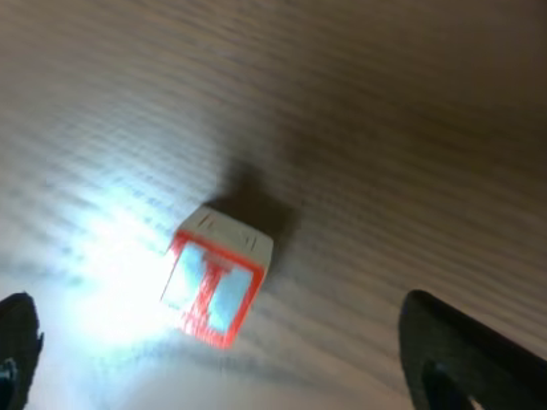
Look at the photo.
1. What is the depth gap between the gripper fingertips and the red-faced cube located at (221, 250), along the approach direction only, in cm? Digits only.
3.3
